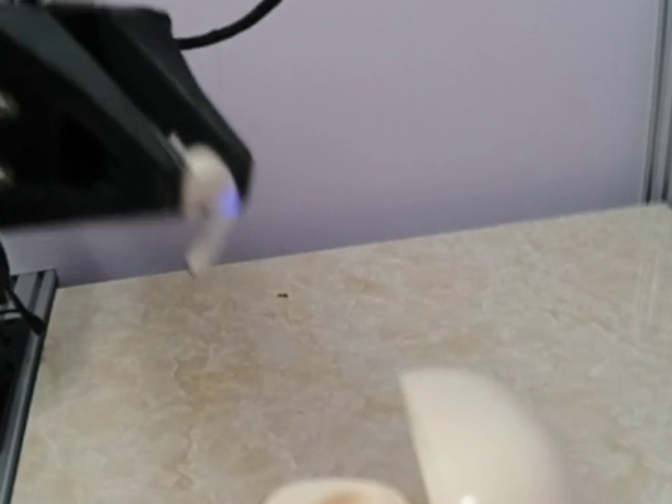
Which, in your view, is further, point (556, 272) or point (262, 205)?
point (262, 205)

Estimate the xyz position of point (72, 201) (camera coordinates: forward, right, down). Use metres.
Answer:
(0.192, -0.069, -0.013)

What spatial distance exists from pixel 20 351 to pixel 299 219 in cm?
33.8

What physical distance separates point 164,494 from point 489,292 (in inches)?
14.31

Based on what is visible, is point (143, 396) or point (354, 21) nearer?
point (143, 396)

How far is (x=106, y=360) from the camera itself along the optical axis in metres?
0.629

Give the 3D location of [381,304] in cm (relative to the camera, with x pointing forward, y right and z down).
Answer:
(69.3, 4.2, 4.8)

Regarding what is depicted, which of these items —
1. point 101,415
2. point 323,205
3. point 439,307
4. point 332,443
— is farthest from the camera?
point 323,205

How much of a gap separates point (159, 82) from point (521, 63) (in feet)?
2.265

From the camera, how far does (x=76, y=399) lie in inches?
22.68

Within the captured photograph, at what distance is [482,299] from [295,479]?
0.283 m

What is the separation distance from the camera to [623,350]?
601 mm

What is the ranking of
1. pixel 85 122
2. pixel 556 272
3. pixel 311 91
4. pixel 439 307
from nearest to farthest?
pixel 85 122
pixel 439 307
pixel 556 272
pixel 311 91

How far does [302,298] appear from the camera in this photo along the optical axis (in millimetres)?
711

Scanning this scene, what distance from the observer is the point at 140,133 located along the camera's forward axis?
0.178 meters

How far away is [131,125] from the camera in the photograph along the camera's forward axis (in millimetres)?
179

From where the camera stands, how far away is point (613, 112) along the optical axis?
881mm

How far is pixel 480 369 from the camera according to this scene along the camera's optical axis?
0.589 metres

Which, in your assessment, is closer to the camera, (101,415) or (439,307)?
(101,415)

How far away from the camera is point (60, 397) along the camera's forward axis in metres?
0.580

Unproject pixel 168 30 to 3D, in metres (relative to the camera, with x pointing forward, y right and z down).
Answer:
(0.230, -0.052, -0.070)

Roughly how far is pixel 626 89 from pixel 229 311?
1.783ft

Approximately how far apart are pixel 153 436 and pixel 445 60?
503 millimetres
